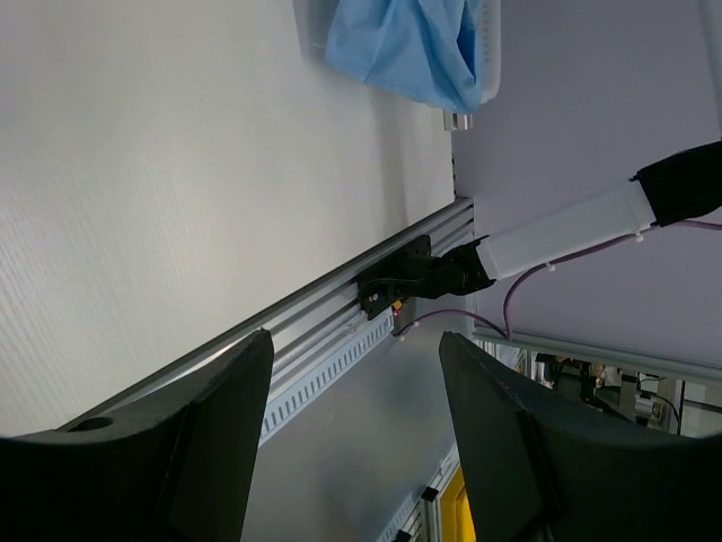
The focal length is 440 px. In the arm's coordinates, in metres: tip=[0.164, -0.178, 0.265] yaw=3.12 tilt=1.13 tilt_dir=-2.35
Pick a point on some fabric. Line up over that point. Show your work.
Fabric: at (417, 50)
Where the gripper would land: (46, 267)
Offset right in the picture ~ 0.303 m
Offset up in the picture ~ 0.201 m
Picture right, in the arm's axes = (cos(yaw), sin(yaw)) = (cos(3.12), sin(3.12)) = (-1.000, 0.022)
Picture up, in the arm's axes = (-sin(yaw), cos(yaw)) = (-0.022, -1.000)
Move = offset right * picture right + offset up * picture up = 0.303 * (-1.000, 0.022) + 0.201 * (-0.022, -1.000) = (-0.307, -0.194) m
New position = tip + move = (0.164, -0.178) + (-0.307, -0.194) = (-0.143, -0.372) m
Length of the move = sqrt((-0.307)**2 + (-0.194)**2) = 0.363 m
Already lined up (within 0.02 m)? 0.363 >= 0.02, so no
